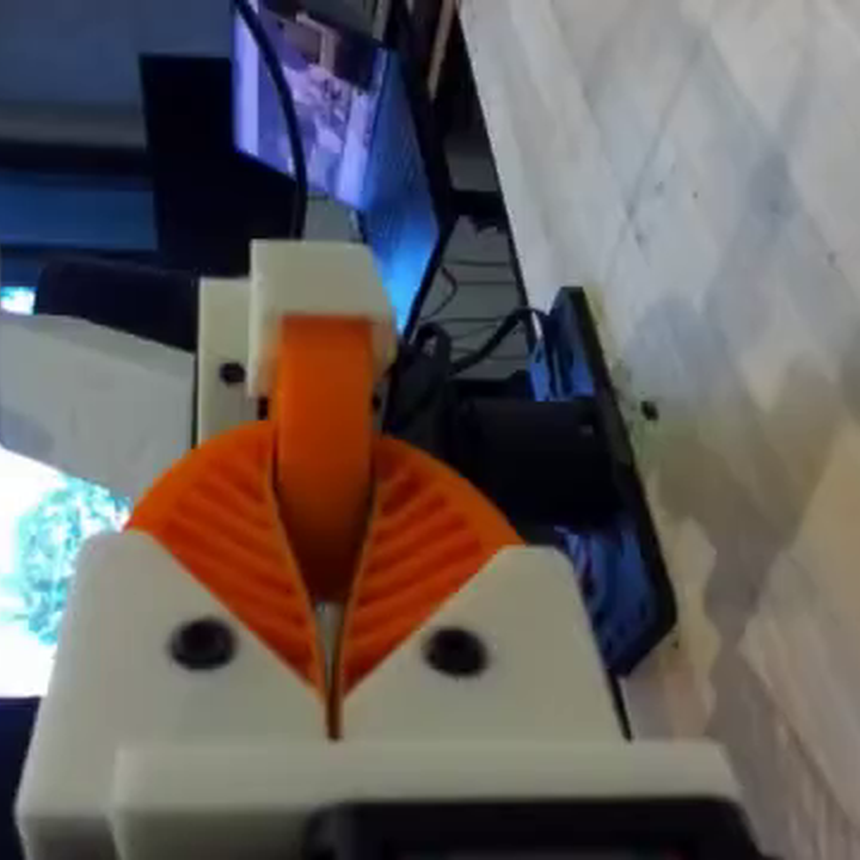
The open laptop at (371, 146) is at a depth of 111 cm.
